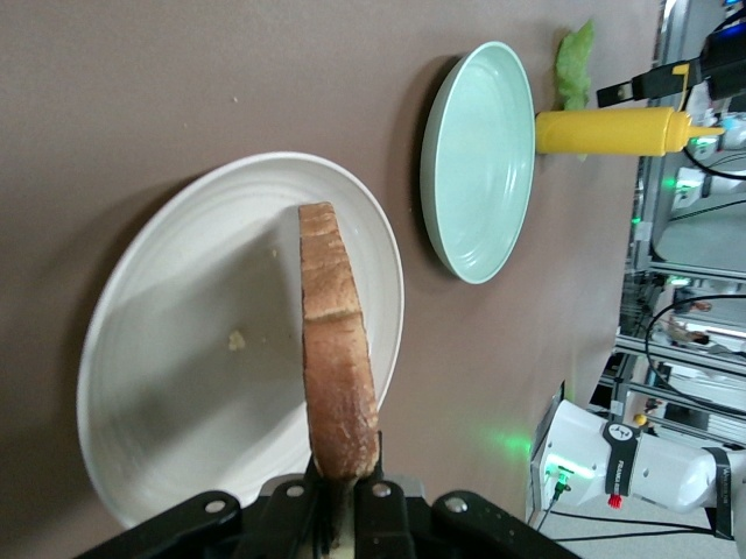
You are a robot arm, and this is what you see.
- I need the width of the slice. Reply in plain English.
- The slice: about 1.8 cm.
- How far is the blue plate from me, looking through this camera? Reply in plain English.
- Estimated at 40.4 cm.
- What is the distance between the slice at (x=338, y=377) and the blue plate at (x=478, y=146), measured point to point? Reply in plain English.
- 33.5 cm
